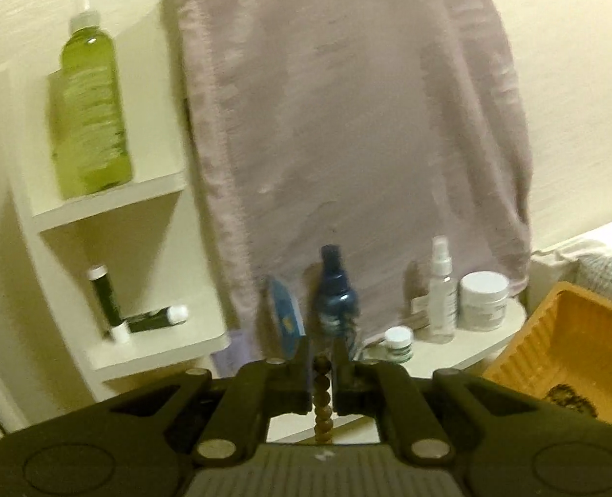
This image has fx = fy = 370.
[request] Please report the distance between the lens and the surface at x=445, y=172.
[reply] 381 millimeters.
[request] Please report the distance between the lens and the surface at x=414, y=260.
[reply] 399 millimeters.
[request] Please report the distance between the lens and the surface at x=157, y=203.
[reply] 307 millimeters.
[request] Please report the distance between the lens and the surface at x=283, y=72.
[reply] 297 millimeters.
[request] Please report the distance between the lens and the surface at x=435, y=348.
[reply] 391 millimeters.
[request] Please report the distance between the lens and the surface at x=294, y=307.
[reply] 314 millimeters.
